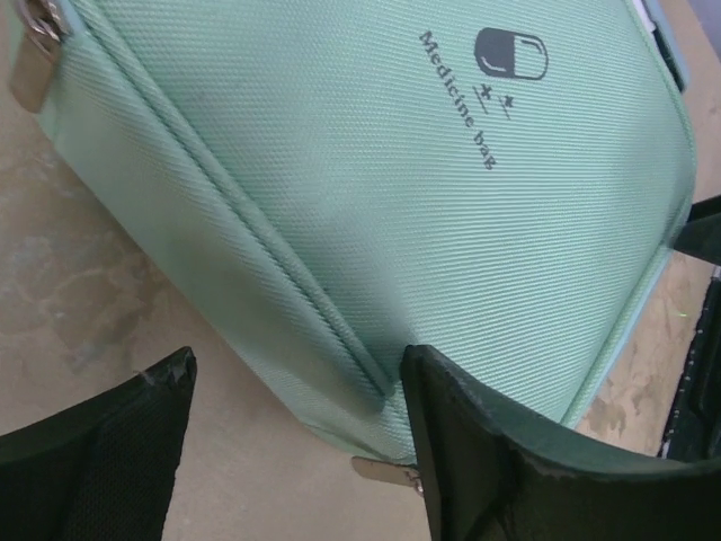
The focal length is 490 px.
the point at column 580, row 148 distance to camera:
0.204 metres
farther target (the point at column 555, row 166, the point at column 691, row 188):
The point at column 691, row 188
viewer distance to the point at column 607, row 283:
0.210 metres
